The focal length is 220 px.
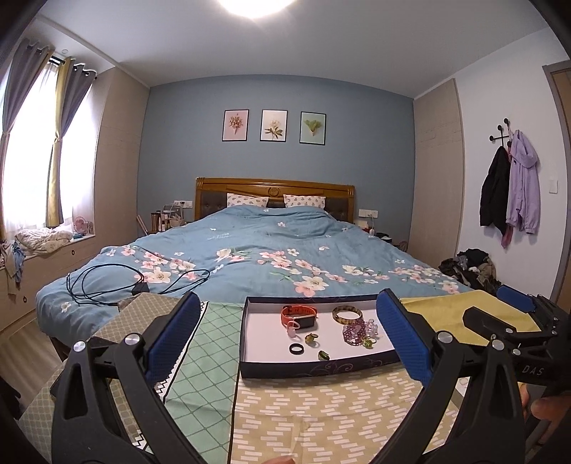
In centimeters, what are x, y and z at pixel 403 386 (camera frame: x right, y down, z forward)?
(16.0, 21.6, 21.3)

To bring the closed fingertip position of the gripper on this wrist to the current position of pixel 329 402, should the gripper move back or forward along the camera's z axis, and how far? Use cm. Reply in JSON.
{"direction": "forward", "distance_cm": 7.4}

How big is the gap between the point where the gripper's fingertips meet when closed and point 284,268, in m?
0.670

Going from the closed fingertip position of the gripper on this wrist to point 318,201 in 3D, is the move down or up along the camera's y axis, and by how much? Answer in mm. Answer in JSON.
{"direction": "up", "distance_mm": 337}

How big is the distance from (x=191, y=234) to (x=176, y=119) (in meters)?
1.924

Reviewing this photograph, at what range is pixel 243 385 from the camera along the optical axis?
0.226m

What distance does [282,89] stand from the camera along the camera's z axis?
7.514ft

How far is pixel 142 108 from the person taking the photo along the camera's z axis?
7.084 feet

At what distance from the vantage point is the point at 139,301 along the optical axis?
1.230 ft

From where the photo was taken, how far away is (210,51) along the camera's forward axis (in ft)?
5.375

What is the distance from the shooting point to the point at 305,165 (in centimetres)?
245.5

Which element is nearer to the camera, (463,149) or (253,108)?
(463,149)

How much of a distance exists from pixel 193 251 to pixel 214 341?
861 mm

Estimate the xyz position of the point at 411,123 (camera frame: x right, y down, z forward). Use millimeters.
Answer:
(1675, -1442, 2380)

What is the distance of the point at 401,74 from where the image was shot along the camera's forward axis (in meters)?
1.793

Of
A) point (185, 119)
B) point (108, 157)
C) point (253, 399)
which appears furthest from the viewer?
point (185, 119)

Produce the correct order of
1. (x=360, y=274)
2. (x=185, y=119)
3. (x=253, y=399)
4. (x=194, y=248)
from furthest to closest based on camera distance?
(x=185, y=119) → (x=194, y=248) → (x=360, y=274) → (x=253, y=399)

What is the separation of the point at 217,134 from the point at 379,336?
103.24 inches

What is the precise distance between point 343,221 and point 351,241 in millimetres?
682

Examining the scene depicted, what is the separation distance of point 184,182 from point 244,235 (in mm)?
1685

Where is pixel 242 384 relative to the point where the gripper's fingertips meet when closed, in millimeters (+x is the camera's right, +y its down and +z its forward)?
(-58, 164, 96)

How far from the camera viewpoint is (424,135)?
7.199 feet

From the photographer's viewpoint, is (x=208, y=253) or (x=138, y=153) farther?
(x=138, y=153)

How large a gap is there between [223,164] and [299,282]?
210.5 centimetres

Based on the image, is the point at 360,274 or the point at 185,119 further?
the point at 185,119

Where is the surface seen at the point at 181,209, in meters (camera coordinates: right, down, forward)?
(-1.303, -0.248, 2.476)

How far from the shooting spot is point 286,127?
2376 millimetres
